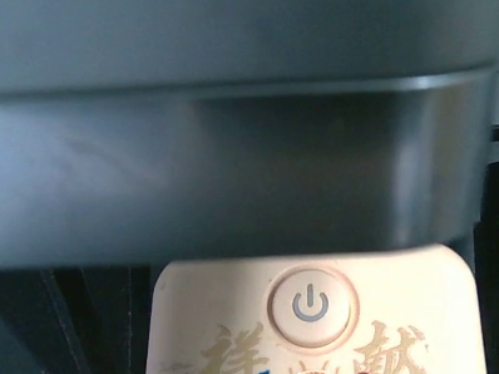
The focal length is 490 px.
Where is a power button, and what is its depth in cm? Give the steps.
Location: (310, 301)
Edge pixels: (277, 286), (345, 329)
Size in the image = √((345 − 277)² + (329 − 286)²) = 80 px
Actual size ≈ 1.4 cm
Distance from the camera = focal length × actual size / size in the image = 490 × 1.4 / 80 = 8.6 cm
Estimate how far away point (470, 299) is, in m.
0.087
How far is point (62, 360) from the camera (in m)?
0.098
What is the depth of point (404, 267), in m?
0.086
